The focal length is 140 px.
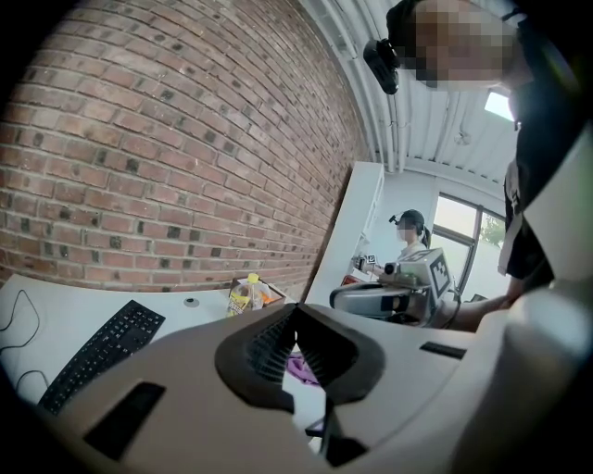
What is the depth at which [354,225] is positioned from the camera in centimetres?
113.8

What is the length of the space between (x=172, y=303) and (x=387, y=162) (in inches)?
113.75

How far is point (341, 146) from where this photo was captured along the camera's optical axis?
1041 millimetres

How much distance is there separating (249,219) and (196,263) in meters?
0.295

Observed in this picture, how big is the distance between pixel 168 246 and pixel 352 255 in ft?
3.858

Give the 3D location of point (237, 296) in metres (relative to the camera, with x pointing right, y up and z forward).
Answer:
(-0.171, -0.177, 0.376)

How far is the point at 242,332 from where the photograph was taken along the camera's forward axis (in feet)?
0.209

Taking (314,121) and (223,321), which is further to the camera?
(314,121)

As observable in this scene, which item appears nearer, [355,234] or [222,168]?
[222,168]

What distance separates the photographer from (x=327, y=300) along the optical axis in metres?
1.178

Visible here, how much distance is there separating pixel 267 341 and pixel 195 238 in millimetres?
535

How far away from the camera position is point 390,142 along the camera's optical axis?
1.337 m

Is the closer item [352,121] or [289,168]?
[289,168]

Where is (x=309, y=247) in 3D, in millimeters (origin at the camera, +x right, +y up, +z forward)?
(107, -91, 1138)

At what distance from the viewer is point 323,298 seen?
119.8 cm

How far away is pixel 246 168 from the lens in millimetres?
528

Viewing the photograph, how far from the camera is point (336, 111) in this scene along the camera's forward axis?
2.762ft

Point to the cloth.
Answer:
[298, 365]
